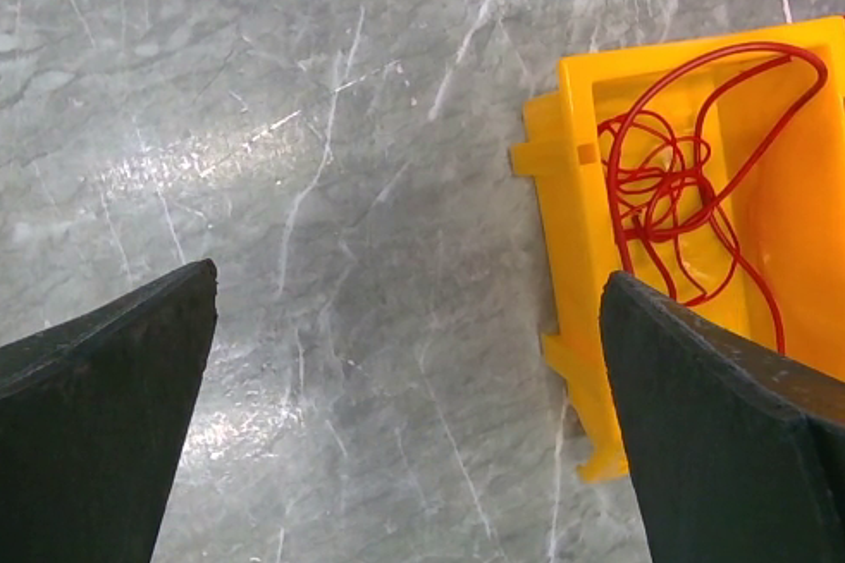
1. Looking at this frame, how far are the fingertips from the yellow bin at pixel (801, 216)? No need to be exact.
About 21 centimeters
